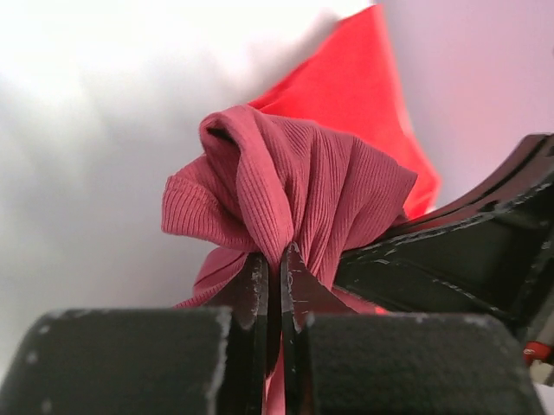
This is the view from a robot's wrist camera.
Depth ordering question: the spot at (x=267, y=47) in front of the spot at (x=419, y=144) relative to the camera? (Y/N) Answer: Y
Depth of the spot at (x=61, y=352) from the viewer? Answer: 0.032 m
Would the spot at (x=382, y=98) be more than 0.2 m from the camera in this shot? (Y/N) Answer: Y
Depth check: which is nearer the camera, the spot at (x=460, y=180) or the spot at (x=39, y=50)? Answer: the spot at (x=39, y=50)
